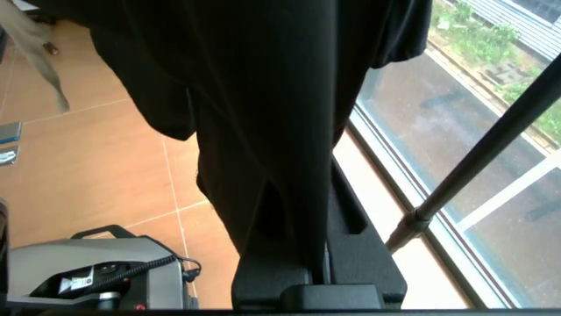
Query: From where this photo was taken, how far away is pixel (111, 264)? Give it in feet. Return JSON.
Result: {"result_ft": 2.8}
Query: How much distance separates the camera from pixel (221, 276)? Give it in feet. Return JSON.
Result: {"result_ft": 3.5}
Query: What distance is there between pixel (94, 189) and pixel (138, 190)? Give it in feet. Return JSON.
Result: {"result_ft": 0.6}
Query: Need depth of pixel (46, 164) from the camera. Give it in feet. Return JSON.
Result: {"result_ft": 4.3}
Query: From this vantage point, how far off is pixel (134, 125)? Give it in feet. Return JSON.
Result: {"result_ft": 4.8}
